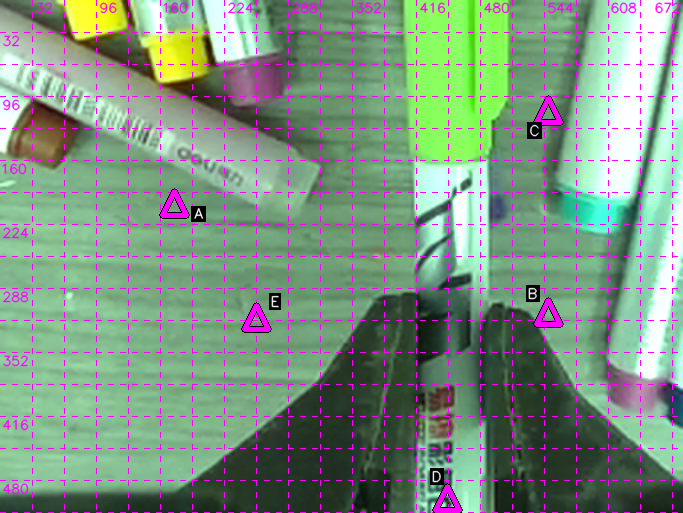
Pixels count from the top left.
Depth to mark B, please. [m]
around 0.184 metres
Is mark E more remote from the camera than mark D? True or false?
true
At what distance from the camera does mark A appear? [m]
around 0.183 metres
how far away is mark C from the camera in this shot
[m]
around 0.175 metres
